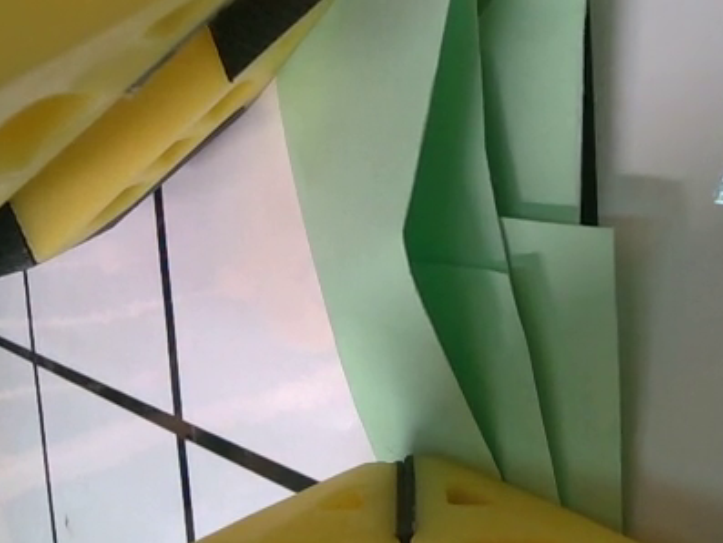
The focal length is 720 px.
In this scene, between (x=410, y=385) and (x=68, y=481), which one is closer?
(x=410, y=385)

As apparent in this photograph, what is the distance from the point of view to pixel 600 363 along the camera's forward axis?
7.6 centimetres

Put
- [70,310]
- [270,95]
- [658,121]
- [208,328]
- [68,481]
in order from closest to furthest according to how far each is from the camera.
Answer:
[658,121] → [270,95] → [208,328] → [70,310] → [68,481]

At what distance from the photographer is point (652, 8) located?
2.58 inches

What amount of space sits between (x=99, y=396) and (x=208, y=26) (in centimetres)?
13.1

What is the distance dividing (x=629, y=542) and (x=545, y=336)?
0.02 m

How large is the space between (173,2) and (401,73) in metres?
0.04

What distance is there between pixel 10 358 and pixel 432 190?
0.22 m

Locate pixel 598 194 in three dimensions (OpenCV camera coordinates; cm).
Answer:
(2.4, -0.8, 7.3)

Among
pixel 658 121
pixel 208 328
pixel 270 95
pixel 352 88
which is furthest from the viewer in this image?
pixel 208 328

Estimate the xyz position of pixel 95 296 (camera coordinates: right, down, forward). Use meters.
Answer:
(-0.067, 0.006, 0.185)

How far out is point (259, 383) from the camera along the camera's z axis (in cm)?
12.9

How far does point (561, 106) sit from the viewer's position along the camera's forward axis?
0.244 feet

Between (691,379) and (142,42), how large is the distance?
57mm

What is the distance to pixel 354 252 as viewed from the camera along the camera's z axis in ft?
0.32

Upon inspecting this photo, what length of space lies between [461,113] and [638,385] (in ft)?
0.12

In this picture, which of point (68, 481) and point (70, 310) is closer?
point (70, 310)

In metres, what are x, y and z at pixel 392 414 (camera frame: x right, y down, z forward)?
(0.004, 0.019, 0.099)

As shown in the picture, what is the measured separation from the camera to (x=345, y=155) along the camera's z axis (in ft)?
0.32

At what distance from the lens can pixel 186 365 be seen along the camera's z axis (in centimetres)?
15.1

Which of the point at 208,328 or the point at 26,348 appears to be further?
the point at 26,348

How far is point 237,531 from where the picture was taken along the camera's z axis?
0.243 ft

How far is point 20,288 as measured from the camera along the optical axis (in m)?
0.23
